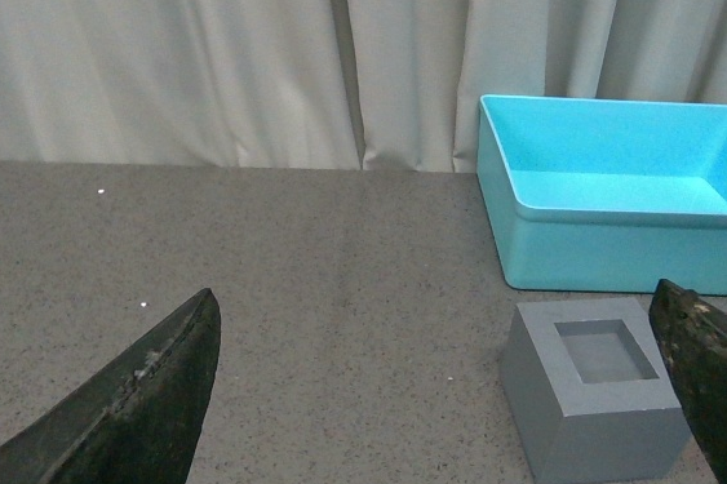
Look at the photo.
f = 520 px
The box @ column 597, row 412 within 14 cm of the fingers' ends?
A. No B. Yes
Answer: A
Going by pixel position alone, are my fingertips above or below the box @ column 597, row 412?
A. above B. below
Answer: A
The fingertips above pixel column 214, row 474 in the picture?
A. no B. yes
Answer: B
